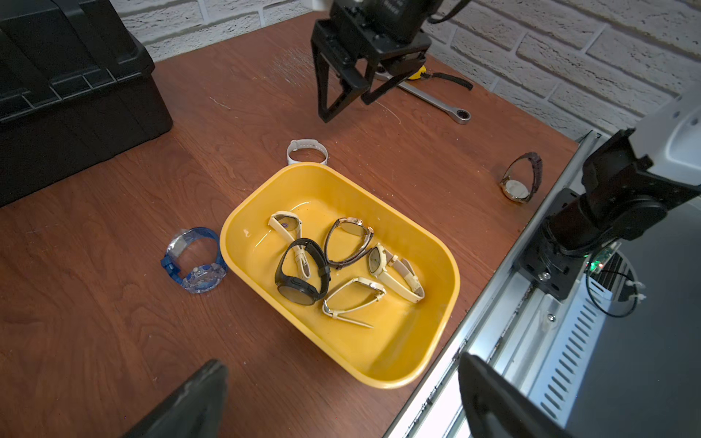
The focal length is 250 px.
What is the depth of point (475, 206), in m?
0.391
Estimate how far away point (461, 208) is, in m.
0.386
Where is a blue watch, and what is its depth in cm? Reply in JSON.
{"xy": [205, 276], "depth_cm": 27.3}
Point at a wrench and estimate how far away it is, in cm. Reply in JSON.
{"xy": [458, 114], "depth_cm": 49.5}
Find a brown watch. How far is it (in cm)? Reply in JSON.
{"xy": [514, 189], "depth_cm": 40.3}
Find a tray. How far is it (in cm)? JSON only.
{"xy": [383, 354], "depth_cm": 27.0}
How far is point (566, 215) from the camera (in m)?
0.328
